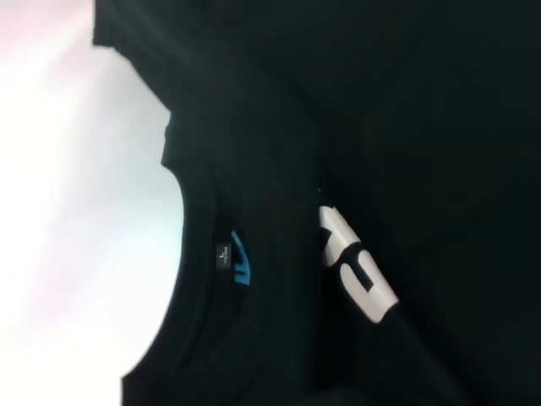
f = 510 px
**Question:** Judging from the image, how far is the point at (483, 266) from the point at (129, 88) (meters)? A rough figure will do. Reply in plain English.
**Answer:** Going straight from the point at (483, 266) to the point at (129, 88) covers 0.31 metres.

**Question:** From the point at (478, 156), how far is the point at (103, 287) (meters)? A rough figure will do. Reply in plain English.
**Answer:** The 3D distance between the point at (478, 156) and the point at (103, 287) comes to 0.26 metres.

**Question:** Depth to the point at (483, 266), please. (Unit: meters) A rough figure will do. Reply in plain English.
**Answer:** The distance between the lens and the point at (483, 266) is 0.26 metres.

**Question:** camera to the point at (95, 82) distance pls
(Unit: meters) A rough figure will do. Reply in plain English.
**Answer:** The distance between the lens and the point at (95, 82) is 0.46 metres.

